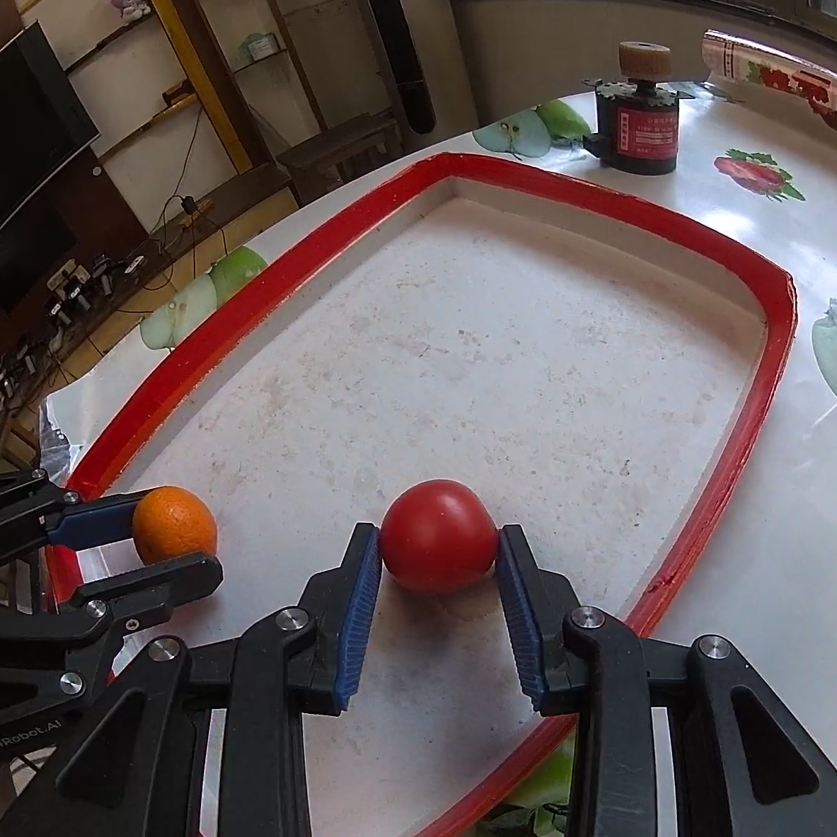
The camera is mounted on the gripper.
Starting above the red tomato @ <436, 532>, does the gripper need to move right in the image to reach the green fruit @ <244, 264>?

no

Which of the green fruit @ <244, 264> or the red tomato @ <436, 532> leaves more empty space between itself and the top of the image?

the red tomato

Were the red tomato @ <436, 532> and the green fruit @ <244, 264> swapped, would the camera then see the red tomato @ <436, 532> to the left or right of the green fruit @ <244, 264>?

left

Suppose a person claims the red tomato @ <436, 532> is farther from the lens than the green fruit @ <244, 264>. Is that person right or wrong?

wrong

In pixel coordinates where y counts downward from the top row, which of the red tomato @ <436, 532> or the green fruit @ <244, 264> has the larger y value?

the red tomato

